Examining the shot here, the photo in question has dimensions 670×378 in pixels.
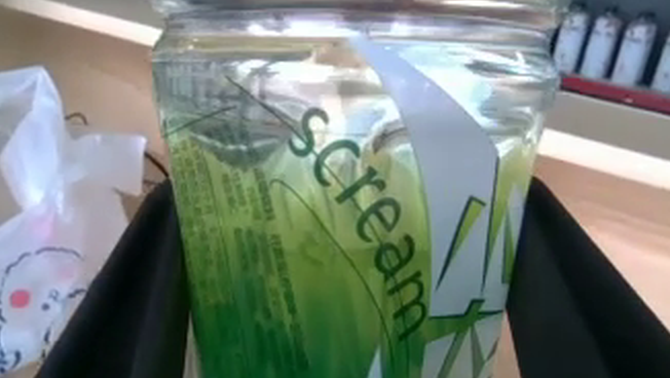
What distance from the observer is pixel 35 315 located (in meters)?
0.407

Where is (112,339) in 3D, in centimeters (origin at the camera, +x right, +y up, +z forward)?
(-2.8, -1.9, 8.4)

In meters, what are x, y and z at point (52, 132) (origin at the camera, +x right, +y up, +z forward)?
(-0.207, 0.041, 0.484)

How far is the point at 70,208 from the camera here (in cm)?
44.7

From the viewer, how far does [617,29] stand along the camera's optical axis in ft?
6.276

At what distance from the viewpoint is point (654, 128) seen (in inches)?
20.75

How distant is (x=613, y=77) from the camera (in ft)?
6.261

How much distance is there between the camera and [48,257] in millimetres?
419

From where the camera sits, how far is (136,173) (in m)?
0.544

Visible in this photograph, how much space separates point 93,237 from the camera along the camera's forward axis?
462 mm

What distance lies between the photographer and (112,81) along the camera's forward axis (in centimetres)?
81.5
